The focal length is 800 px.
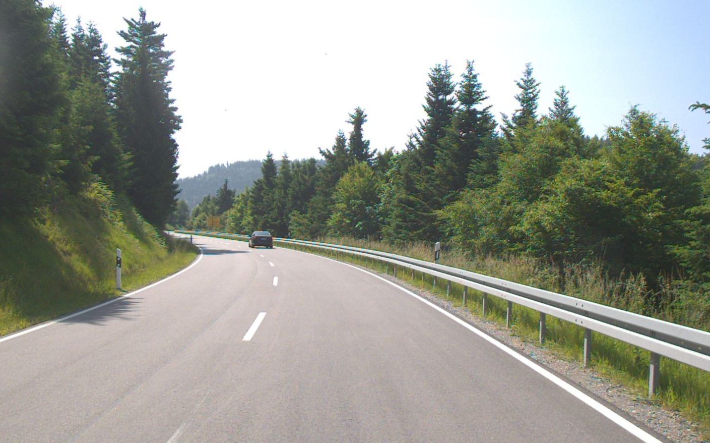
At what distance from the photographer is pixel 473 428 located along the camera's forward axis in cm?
644

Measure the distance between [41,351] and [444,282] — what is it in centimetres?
1247

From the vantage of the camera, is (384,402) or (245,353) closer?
(384,402)

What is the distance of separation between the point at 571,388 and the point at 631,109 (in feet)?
80.7

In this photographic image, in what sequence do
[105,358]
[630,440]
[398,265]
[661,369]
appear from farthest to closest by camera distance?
[398,265] → [105,358] → [661,369] → [630,440]

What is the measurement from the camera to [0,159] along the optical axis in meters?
21.3

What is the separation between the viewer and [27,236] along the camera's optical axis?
23446 mm

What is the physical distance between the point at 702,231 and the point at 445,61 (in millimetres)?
43385

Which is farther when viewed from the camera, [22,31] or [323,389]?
[22,31]

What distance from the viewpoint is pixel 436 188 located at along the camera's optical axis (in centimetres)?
5160

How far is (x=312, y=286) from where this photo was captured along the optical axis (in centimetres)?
2299

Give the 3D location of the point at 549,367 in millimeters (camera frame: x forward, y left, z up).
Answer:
(9370, -2276, -1629)

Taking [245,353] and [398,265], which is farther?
[398,265]

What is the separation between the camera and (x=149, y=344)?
1099 centimetres

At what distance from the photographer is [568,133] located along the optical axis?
40050mm

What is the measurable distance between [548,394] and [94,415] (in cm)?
419

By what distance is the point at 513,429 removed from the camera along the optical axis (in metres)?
6.30

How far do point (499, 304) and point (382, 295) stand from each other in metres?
5.12

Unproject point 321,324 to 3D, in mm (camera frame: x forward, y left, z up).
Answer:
(13550, 574, -1663)

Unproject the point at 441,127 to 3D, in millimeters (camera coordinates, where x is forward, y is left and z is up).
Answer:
(58612, -6339, 6528)

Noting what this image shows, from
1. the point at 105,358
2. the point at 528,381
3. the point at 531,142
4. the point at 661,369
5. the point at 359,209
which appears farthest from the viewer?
the point at 359,209

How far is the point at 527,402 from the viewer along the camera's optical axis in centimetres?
738

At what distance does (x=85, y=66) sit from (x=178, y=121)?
13315 mm
